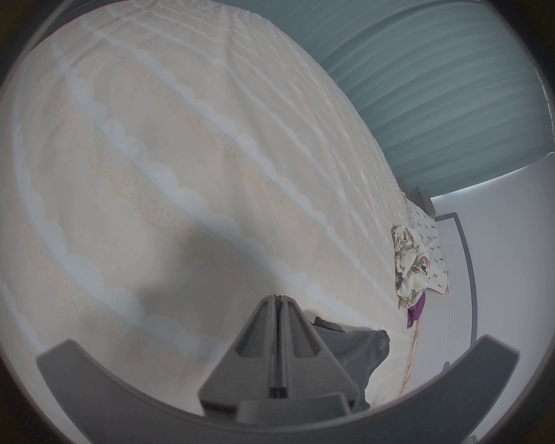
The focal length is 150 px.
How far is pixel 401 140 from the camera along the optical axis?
3.151 ft

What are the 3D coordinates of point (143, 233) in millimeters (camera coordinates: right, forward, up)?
(-77, 69, -7)

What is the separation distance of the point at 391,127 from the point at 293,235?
146.1 cm

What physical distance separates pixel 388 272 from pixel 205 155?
449 mm

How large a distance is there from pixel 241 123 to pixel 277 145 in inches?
1.82

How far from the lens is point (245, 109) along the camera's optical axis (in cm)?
13.9

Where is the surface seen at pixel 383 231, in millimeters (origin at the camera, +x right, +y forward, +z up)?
(292, 356, -25)

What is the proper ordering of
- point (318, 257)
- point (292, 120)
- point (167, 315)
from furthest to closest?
point (292, 120) → point (318, 257) → point (167, 315)

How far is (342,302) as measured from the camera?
171 mm

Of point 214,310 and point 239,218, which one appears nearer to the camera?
point 214,310

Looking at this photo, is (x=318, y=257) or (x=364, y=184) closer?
(x=318, y=257)

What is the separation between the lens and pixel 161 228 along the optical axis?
7.6cm

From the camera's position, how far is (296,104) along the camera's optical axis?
0.703ft

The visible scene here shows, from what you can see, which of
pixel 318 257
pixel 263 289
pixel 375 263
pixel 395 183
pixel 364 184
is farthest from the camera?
pixel 395 183

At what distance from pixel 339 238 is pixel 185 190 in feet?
0.606

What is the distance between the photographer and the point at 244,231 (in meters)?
0.111

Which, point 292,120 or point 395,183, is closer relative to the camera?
point 292,120

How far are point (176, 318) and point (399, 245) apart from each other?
566mm

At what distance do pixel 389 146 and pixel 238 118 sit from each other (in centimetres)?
151.2

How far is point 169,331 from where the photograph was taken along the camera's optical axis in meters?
0.064

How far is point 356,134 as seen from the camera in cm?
44.8

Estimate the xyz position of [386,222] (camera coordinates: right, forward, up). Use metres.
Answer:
(0.332, 0.395, -0.001)

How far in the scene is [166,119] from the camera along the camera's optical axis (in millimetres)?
86
